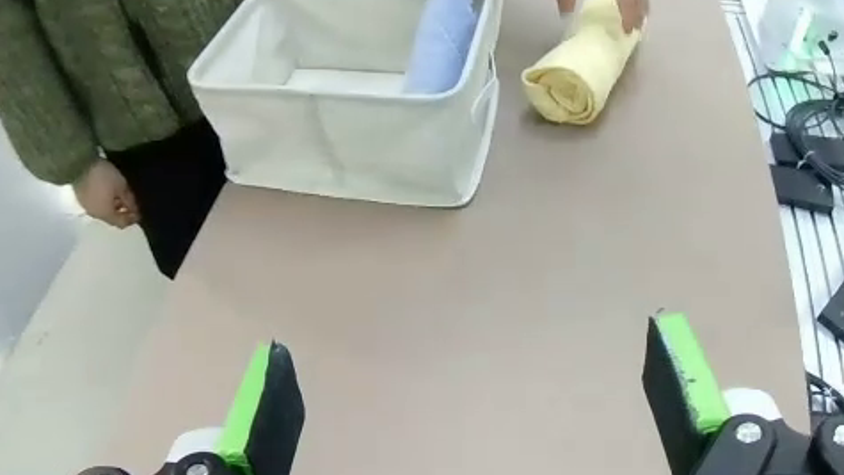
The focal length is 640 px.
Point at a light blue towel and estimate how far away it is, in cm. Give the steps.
Location: (446, 29)
Endpoints: (424, 13), (474, 29)
Span in the image = sqrt((474 - 424)^2 + (29 - 13)^2) = 52 px
Actual span: about 5.4 cm
Distance from the camera = focal length * actual span / span in the image = 640 * 5.4 / 52 = 66.5 cm
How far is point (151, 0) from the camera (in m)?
0.676
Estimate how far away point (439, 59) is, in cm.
63.1
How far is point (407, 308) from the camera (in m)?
0.566
